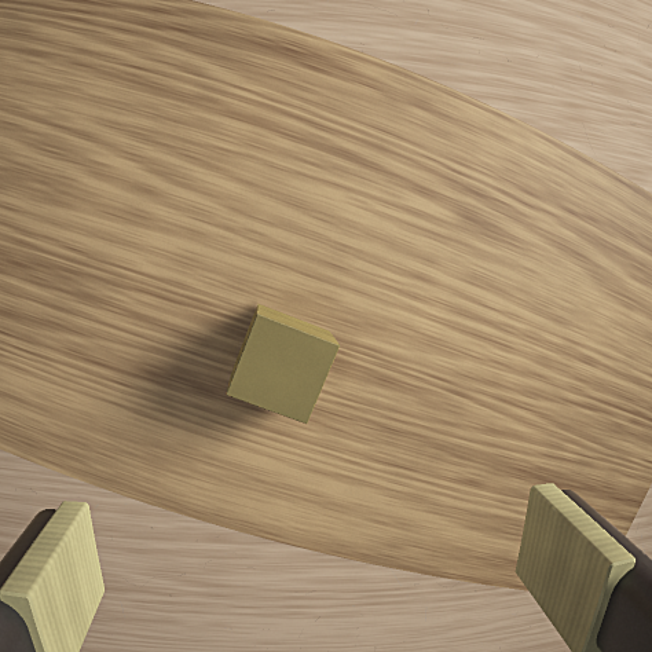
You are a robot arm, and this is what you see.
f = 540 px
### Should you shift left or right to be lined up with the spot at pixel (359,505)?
right

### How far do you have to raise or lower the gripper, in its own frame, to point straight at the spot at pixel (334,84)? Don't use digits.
up by fifteen centimetres

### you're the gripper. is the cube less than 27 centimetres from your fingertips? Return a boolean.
true

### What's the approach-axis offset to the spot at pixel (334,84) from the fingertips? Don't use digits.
sixteen centimetres

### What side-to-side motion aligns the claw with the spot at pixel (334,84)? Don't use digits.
right by two centimetres

